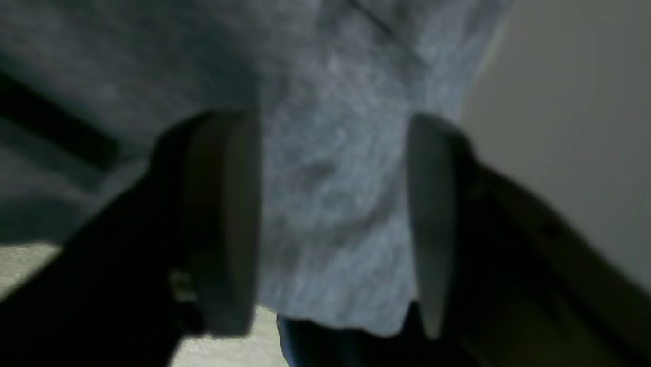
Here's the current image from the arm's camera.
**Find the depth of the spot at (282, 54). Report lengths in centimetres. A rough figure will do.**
about 16 cm

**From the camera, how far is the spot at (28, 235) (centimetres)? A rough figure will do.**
about 17 cm

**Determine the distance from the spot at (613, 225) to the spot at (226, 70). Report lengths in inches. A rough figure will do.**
about 8 in

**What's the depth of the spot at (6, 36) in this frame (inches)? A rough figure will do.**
about 6 in

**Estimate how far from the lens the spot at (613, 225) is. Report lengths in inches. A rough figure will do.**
about 10 in

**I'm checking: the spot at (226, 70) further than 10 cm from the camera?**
yes

